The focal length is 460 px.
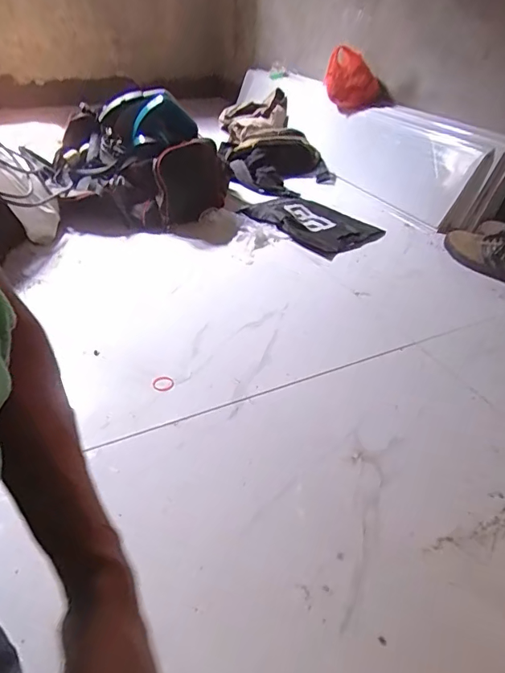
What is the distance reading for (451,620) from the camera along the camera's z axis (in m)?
0.456

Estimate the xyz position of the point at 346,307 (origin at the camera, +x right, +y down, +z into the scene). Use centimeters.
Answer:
(18.6, -5.7, 90.8)

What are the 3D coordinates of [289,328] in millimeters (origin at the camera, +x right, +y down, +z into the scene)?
(69, -16, 868)

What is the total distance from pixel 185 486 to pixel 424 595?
0.933 ft

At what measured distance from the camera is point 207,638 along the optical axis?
0.434 metres

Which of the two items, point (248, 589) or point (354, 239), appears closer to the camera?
point (248, 589)

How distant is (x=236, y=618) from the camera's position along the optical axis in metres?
0.448

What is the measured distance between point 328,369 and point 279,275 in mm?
321

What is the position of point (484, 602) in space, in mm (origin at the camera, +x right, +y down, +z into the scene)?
(238, 274, 472)

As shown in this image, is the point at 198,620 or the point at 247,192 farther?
the point at 247,192

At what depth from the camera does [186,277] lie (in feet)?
3.402

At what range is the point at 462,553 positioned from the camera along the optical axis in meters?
0.512

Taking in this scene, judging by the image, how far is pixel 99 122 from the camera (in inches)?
49.41

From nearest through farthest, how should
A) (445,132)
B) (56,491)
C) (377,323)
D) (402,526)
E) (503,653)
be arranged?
(56,491), (503,653), (402,526), (377,323), (445,132)

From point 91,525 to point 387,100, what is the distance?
1.516 m

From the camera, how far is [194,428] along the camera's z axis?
0.635 metres

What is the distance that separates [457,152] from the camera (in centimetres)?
132.9

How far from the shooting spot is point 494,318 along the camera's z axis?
2.993 ft

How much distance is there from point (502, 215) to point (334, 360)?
0.952 meters

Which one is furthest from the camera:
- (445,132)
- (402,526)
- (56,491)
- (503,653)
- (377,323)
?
(445,132)

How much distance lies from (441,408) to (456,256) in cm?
52.7

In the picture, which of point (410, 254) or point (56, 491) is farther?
point (410, 254)

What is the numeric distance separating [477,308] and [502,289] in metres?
0.106
